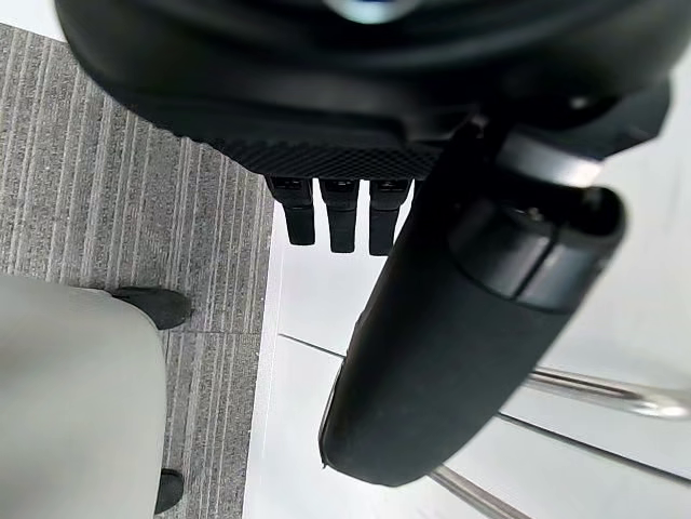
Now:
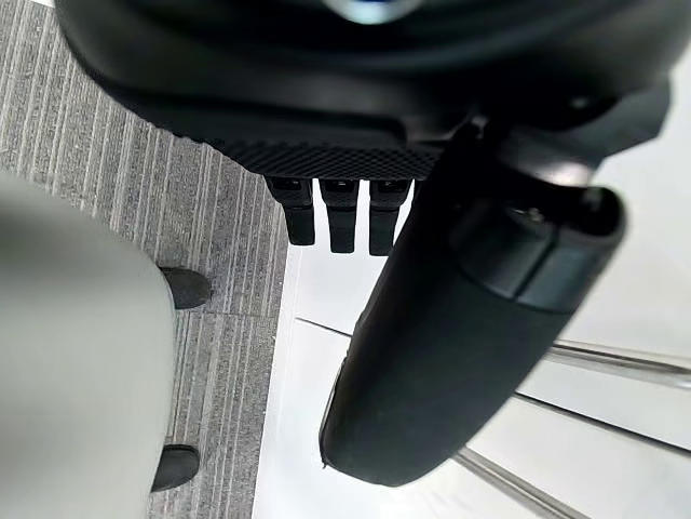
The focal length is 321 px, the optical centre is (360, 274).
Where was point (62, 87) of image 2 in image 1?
[31, 108]
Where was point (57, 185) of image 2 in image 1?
[28, 208]
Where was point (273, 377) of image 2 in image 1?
[258, 395]
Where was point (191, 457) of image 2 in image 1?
[175, 482]
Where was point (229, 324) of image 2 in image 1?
[210, 343]
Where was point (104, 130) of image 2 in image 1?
[76, 150]
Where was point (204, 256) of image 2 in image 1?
[183, 275]
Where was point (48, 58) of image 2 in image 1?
[16, 80]
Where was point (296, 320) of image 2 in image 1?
[279, 336]
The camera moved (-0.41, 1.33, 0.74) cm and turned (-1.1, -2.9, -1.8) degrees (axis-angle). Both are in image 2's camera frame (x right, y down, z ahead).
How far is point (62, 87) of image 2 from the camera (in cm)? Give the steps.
Same point in image 1: (31, 108)
Lens distortion: too large to triangulate
Depth ≈ 51.1 cm
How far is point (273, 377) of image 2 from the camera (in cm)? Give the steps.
Same point in image 1: (258, 395)
Lens distortion: small
Without the rotation = (258, 395) rotated by (1.1, 2.9, 1.8) degrees = (273, 383)
Disparity in y = 383 − 377 = 6 px, too small to triangulate
Depth ≈ 62.1 cm
